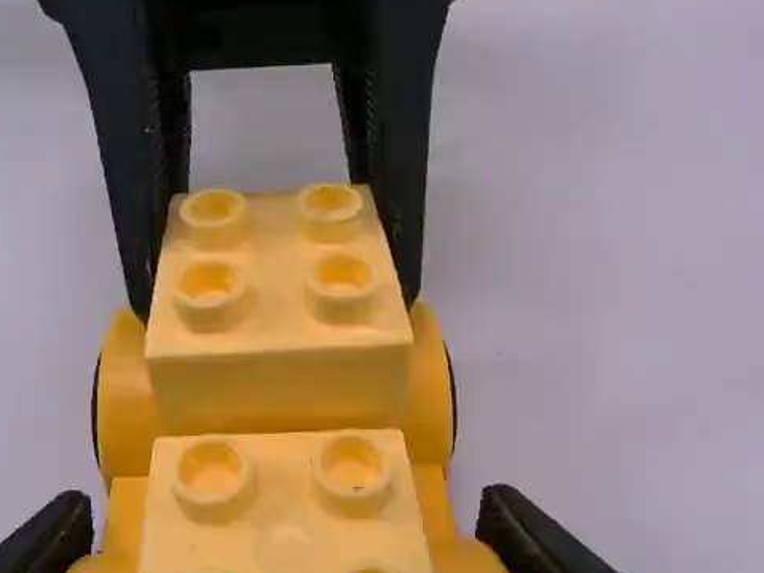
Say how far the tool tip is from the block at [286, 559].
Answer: 1.2 in
